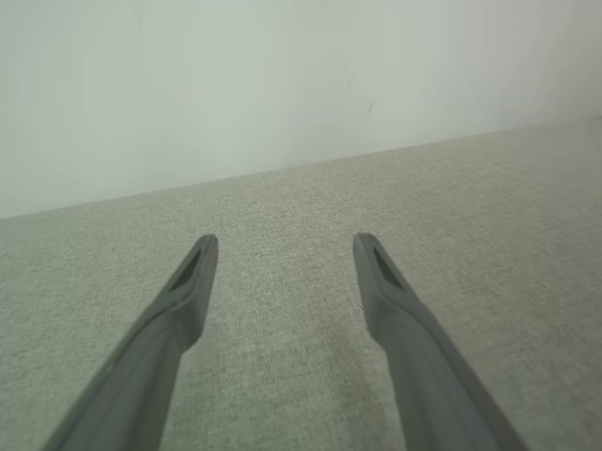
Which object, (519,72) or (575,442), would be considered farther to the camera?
(519,72)

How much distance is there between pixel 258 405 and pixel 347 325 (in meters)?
0.049

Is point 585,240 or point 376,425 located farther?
point 585,240

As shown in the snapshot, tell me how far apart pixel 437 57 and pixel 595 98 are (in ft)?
1.172

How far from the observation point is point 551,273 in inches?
6.47

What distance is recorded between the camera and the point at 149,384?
0.207 ft

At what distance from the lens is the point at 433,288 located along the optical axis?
16.1cm

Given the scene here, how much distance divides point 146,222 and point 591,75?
0.750 m

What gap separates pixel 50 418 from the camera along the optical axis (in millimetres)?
116

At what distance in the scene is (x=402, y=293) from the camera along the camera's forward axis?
8.4 cm

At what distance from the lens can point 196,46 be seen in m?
0.393

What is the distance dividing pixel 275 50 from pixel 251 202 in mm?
265

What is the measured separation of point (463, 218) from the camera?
0.685ft

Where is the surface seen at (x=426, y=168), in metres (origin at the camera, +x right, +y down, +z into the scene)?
(0.102, -0.046, 0.280)

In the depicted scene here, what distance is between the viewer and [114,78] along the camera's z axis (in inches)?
15.06

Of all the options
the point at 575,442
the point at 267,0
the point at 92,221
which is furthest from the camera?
the point at 267,0

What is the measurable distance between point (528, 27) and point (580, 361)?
567mm

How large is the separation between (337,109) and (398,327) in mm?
447

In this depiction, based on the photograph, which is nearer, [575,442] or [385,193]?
[575,442]

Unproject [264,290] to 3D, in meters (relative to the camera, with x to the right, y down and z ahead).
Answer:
(-0.018, 0.032, 0.167)

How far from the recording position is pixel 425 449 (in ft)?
0.207

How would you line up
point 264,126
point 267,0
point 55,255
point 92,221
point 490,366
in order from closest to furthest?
point 490,366 → point 55,255 → point 92,221 → point 267,0 → point 264,126

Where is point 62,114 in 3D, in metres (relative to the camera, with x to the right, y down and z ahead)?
(-0.282, -0.132, 0.382)
